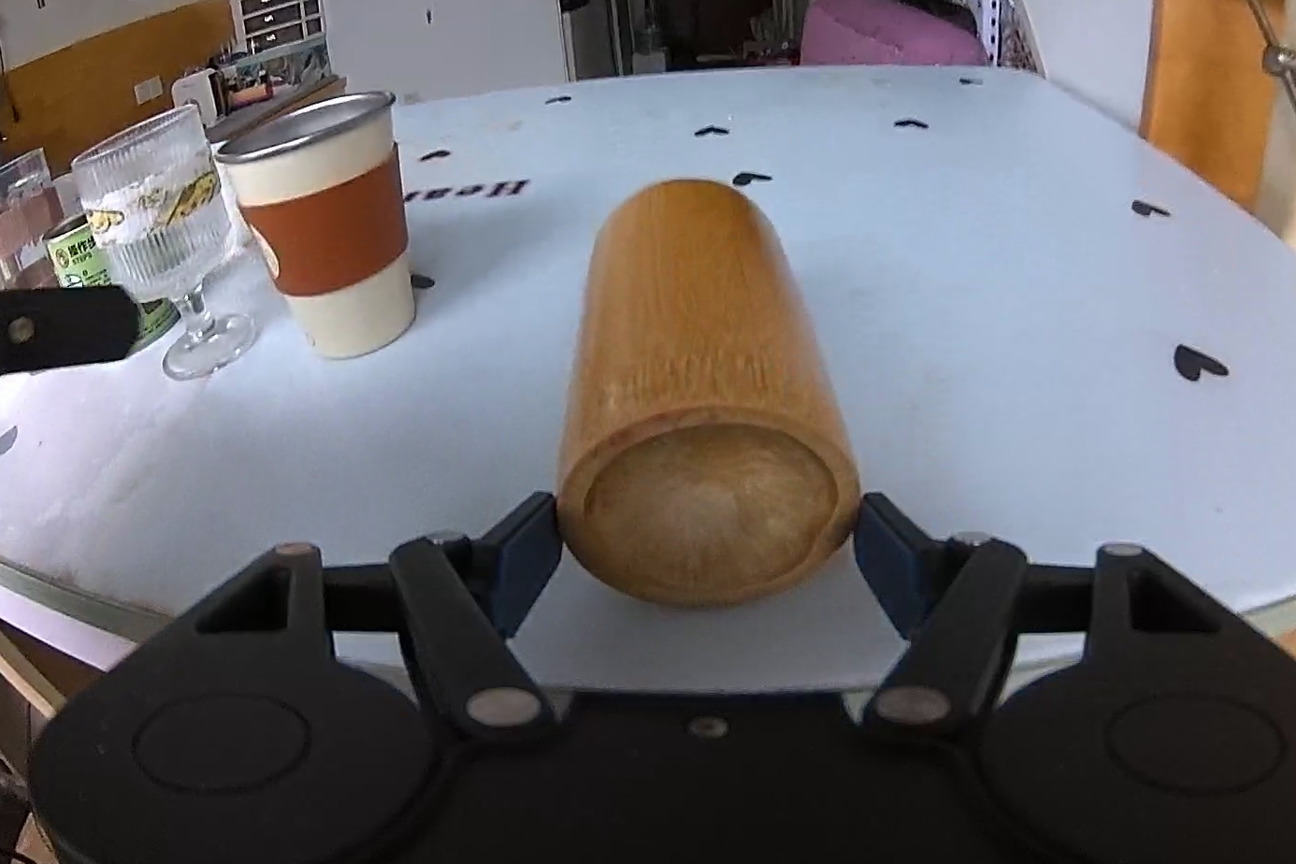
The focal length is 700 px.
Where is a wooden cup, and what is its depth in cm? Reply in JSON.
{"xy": [706, 468], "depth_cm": 13.2}
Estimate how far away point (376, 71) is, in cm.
272.4
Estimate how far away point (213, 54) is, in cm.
240.7
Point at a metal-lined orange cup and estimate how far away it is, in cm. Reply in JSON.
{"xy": [316, 177], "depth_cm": 22.9}
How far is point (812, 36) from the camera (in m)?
1.327
